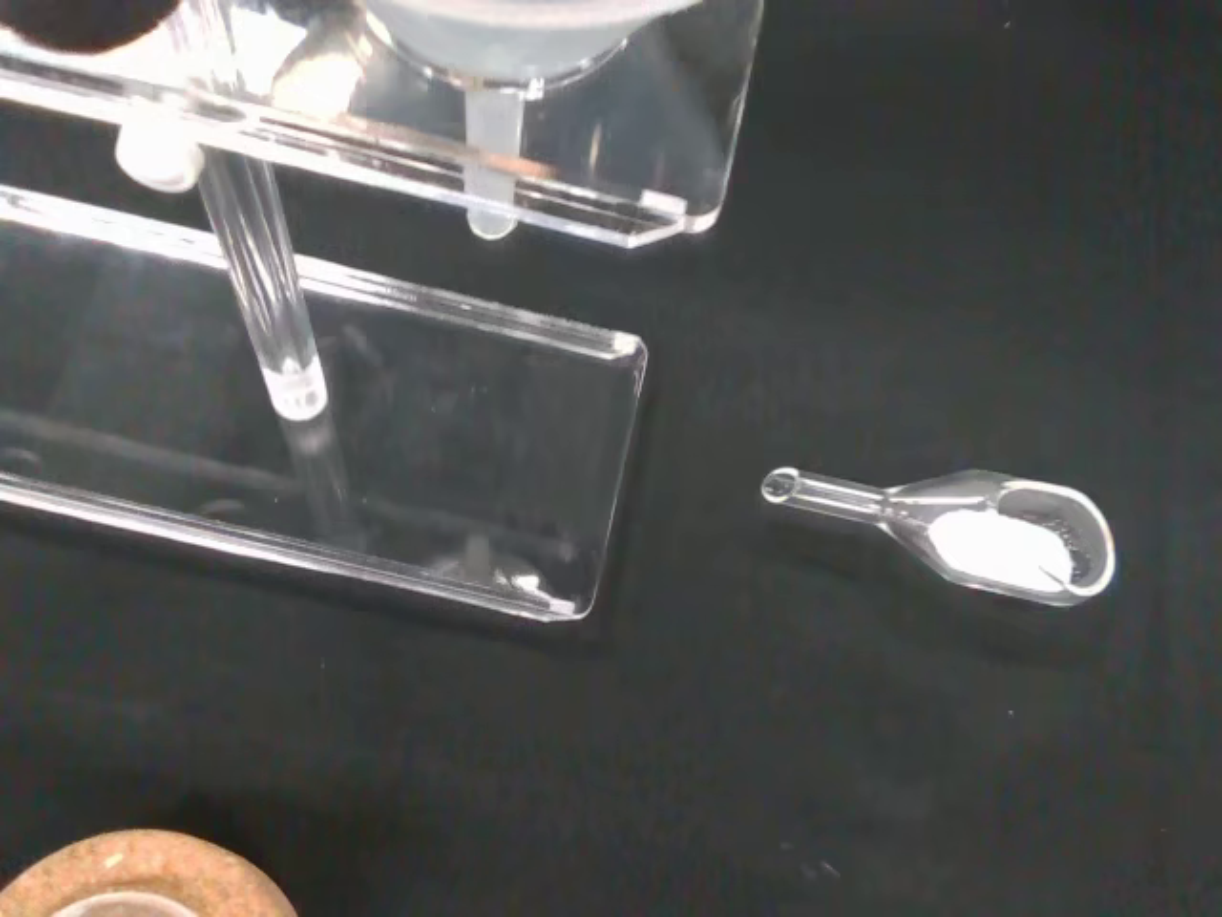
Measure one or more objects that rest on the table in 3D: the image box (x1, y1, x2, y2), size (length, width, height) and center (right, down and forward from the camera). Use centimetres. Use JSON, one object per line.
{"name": "clear glass scoop", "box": [762, 468, 1117, 608], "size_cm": [10.4, 3.1, 2.1], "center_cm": [10.0, 2.1, 35.2]}

